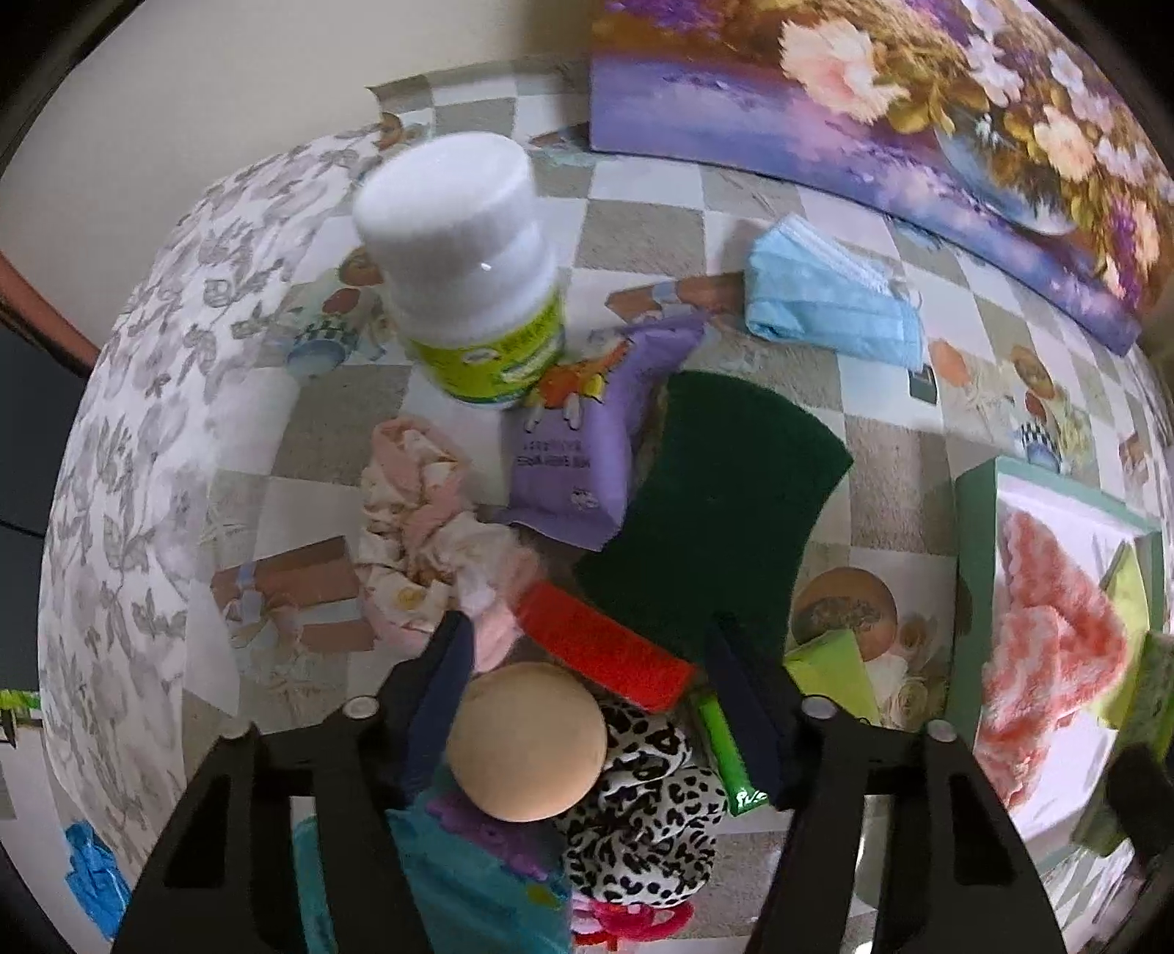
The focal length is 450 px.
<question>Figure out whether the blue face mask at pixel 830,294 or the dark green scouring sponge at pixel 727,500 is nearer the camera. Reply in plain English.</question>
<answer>Looking at the dark green scouring sponge at pixel 727,500 and the blue face mask at pixel 830,294, the camera sits closer to the dark green scouring sponge.</answer>
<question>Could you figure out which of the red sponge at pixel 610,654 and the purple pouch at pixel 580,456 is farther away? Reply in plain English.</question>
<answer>Of the red sponge at pixel 610,654 and the purple pouch at pixel 580,456, the one farther from the camera is the purple pouch.</answer>
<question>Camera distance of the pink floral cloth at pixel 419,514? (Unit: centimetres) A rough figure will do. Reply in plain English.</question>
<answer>The range from the camera to the pink floral cloth at pixel 419,514 is 15 cm.</answer>
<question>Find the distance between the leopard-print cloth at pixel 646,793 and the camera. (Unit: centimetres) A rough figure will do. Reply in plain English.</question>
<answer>The distance between the lens and the leopard-print cloth at pixel 646,793 is 12 cm.</answer>
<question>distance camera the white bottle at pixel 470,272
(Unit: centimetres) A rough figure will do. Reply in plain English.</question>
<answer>The estimated depth of the white bottle at pixel 470,272 from the camera is 11 cm.</answer>
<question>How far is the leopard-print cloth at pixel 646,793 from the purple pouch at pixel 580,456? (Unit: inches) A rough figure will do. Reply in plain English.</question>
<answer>The real-world distance between the leopard-print cloth at pixel 646,793 and the purple pouch at pixel 580,456 is approximately 4 in.</answer>
